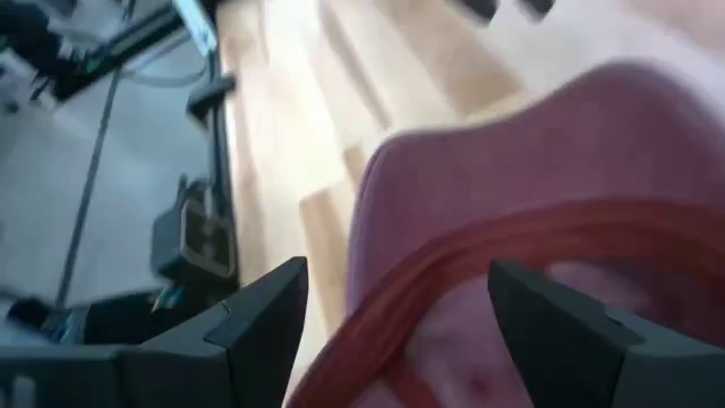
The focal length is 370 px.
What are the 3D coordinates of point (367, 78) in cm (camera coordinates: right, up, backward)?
(0.3, 10.8, -31.3)

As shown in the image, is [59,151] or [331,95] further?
[59,151]

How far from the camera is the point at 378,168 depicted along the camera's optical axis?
0.214 m

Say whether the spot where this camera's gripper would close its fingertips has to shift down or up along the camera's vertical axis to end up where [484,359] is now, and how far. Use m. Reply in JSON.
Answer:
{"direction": "down", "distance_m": 0.053}

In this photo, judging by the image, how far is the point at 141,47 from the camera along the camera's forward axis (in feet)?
1.736

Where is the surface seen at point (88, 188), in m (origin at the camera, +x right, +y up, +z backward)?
(-1.562, 0.097, -2.066)

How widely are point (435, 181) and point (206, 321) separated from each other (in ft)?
0.565

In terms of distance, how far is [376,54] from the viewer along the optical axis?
325mm

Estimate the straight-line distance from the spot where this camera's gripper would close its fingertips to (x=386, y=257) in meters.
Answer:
0.080

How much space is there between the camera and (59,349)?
0.118 ft

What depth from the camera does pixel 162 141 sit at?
2028 millimetres

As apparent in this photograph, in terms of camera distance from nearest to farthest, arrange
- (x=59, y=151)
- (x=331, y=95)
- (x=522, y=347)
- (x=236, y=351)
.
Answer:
(x=236, y=351)
(x=522, y=347)
(x=331, y=95)
(x=59, y=151)

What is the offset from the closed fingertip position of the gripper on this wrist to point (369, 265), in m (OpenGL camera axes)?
(-0.008, -0.011, -0.074)

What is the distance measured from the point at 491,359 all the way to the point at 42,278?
2.306 metres

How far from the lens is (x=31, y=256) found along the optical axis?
1911 mm

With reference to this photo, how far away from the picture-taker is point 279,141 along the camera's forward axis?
316 millimetres

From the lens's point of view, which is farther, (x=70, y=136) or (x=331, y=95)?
(x=70, y=136)

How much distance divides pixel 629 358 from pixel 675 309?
0.443ft

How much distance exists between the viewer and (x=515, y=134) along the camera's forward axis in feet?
0.718

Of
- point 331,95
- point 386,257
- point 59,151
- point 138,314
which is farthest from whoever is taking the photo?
point 59,151

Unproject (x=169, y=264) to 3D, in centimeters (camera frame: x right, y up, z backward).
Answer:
(-11.5, -3.5, -21.7)

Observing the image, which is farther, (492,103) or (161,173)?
(161,173)

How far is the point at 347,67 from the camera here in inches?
13.07

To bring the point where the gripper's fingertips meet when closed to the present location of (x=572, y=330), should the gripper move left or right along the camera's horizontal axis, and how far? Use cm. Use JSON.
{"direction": "right", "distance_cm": 2.9}

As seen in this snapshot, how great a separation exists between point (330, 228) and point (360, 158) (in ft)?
0.191

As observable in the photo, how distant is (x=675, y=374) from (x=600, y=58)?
0.810ft

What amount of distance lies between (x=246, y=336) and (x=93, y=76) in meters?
0.649
